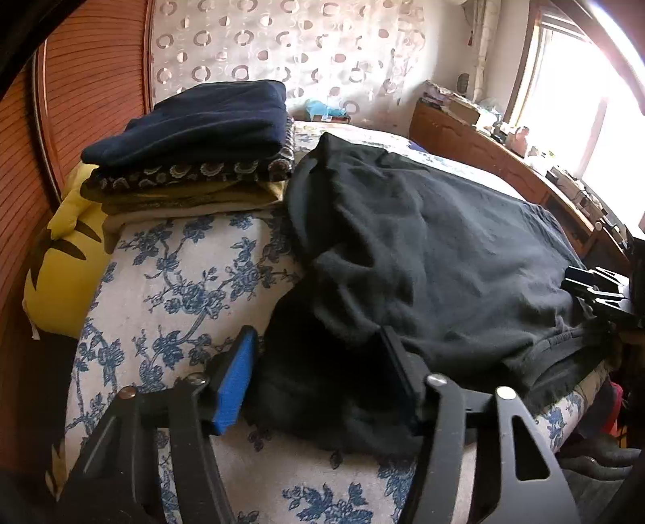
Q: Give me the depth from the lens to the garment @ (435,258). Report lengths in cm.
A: Roughly 17 centimetres
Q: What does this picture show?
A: It shows a dark garment spread out on a bed beside a stack of folded clothes, with black gripper parts in the foreground.
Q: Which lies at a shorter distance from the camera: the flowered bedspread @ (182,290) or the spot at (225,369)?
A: The spot at (225,369)
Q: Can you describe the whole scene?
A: This is a bedroom with a bed covered in a white sheet with blue flowers, where a dark garment lies spread out and folded clothes are stacked near a yellow plush-looking item. A cluttered wooden ledge runs below a bright window on the right, and a wall or curtain patterned with circles is at the back. Black gripper parts, one with a blue strip, reach in from the bottom and right.
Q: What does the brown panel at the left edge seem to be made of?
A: It seems to be made of wood.
